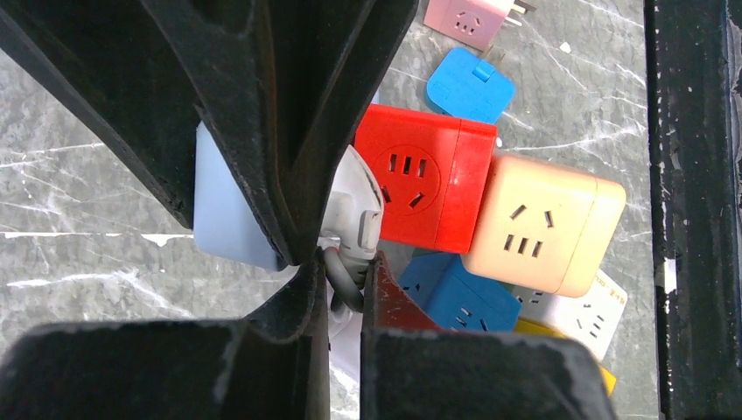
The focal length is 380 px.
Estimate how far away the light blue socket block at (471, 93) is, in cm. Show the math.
Physical size ≈ 6.4 cm
Edge pixels: (436, 70), (501, 113)
Size in pixels = √((501 - 436)² + (113 - 70)²) = 78 px
Depth = focal length × physical size / size in pixels = 380 × 6.4 / 78 = 31.2 cm
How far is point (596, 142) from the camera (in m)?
0.33
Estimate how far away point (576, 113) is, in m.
0.33
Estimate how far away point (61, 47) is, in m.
0.07
